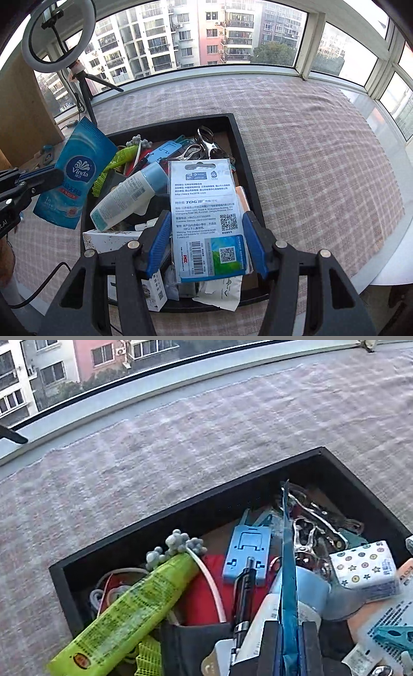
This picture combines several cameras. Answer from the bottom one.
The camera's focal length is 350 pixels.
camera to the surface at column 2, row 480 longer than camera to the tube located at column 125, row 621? Yep.
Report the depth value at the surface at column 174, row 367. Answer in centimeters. Around 55.7 centimeters.
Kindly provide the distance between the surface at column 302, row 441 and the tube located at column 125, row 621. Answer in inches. About 13.3 inches, straight-line.
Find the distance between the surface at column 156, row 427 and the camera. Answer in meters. The surface at column 156, row 427 sits about 0.487 meters away.
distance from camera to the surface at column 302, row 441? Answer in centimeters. It's 46.8 centimeters away.
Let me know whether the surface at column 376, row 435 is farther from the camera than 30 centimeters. Yep.
